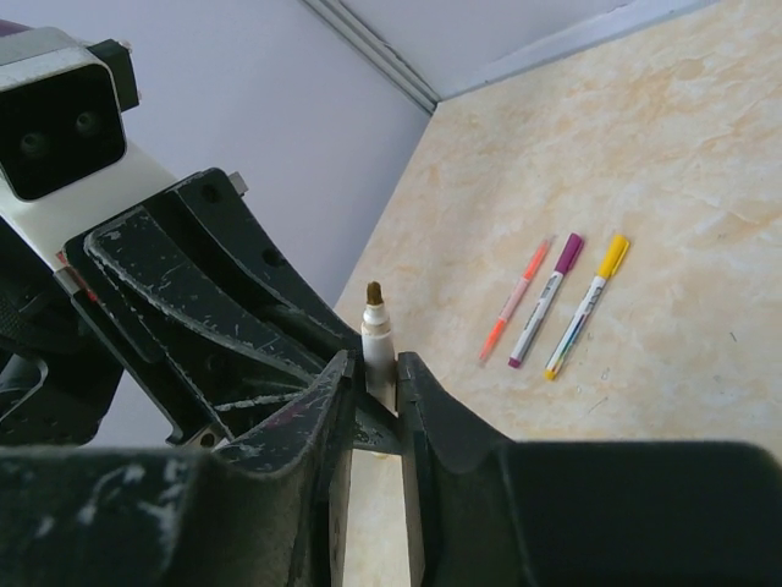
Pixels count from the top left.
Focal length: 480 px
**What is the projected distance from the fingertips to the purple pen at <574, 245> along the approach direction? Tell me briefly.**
Estimated 24.8 cm.

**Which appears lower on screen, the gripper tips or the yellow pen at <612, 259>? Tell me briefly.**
In the picture, the gripper tips appear lower than the yellow pen at <612, 259>.

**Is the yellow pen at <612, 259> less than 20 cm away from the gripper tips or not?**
Nope

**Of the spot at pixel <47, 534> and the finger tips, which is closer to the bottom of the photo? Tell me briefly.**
The spot at pixel <47, 534> is nearer the bottom of the photo than the finger tips.

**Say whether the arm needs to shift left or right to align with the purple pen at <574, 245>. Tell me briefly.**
Confirmed: right.

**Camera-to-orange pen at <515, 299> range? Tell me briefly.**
That's 48.8 cm.

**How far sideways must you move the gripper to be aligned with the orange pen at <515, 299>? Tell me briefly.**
That's 13.1 cm right.

